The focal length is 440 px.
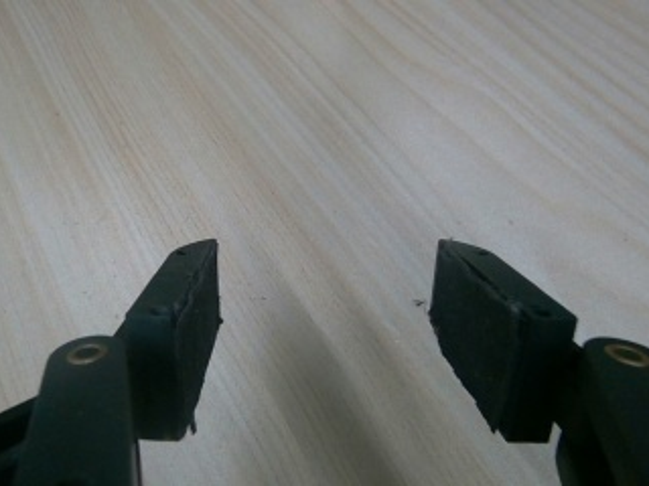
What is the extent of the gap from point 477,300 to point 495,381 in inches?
0.55

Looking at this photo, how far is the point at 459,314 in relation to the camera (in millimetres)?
88

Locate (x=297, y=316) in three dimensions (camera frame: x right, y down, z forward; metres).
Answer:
(-0.009, 0.023, 0.136)

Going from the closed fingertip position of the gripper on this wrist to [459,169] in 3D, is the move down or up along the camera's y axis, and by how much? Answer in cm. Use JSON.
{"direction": "up", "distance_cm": 3.1}

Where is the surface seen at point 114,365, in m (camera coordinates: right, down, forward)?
(-0.031, 0.018, 0.062)

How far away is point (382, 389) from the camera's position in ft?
0.420

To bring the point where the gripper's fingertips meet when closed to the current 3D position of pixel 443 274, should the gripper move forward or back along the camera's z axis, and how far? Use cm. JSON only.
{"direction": "back", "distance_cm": 1.9}

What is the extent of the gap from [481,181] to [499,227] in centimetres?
1.7

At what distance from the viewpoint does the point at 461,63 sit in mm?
168

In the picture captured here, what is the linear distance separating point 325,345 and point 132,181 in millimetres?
91

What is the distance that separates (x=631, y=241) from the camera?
142mm

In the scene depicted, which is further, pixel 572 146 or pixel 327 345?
pixel 572 146

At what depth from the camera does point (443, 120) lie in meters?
0.159

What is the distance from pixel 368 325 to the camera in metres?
0.135

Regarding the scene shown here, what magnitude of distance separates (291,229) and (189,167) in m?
0.045

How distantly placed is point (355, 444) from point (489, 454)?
35 millimetres

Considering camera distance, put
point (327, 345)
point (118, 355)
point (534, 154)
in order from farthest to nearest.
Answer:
point (534, 154), point (327, 345), point (118, 355)

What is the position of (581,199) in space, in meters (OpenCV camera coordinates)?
(0.081, -0.014, 0.147)

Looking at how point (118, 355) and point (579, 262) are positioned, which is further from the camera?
point (579, 262)

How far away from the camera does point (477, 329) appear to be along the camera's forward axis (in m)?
0.082

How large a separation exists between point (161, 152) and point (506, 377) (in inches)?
5.35

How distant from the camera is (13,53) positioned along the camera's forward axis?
0.591 ft

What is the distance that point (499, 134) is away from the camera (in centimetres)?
15.7

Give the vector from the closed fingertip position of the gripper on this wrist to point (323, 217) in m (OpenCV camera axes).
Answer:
(0.000, -0.015, 0.035)

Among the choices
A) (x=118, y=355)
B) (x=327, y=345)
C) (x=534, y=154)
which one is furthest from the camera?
(x=534, y=154)

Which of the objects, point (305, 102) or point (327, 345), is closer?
point (327, 345)

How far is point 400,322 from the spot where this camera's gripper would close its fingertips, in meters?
0.036
